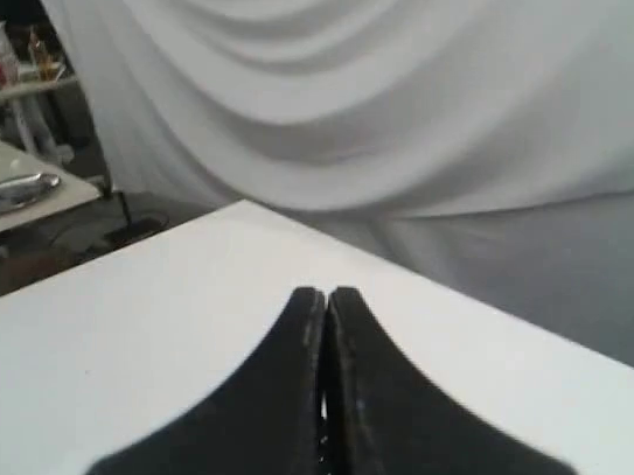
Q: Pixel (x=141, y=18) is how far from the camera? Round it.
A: 127 centimetres
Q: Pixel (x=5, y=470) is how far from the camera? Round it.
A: 64 centimetres
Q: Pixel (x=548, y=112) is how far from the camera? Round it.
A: 83 centimetres
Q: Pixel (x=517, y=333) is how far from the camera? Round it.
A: 75 centimetres
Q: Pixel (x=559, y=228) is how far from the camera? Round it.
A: 96 centimetres
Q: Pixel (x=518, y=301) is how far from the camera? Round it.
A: 108 centimetres
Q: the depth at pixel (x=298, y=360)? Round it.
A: 9 centimetres
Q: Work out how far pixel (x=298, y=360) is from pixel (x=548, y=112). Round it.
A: 84 centimetres
